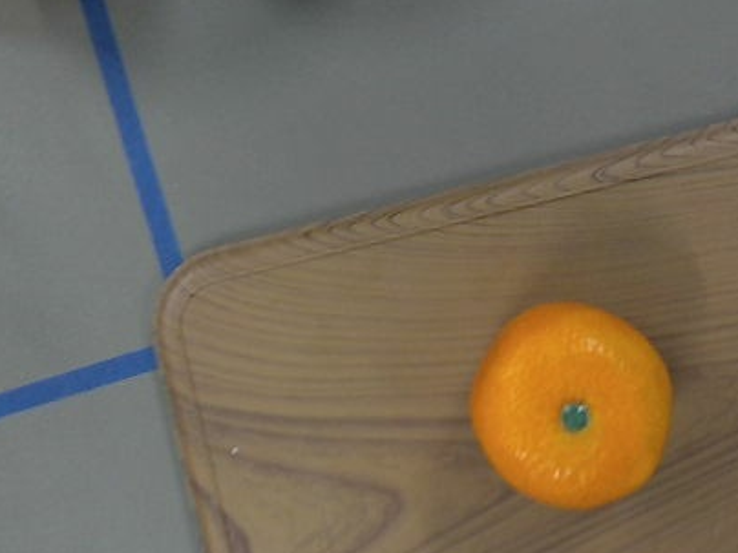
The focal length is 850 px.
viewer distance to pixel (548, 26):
34.8 centimeters
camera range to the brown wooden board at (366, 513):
33.7 centimeters
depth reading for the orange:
27.9 centimeters
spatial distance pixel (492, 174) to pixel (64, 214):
18.1 centimeters
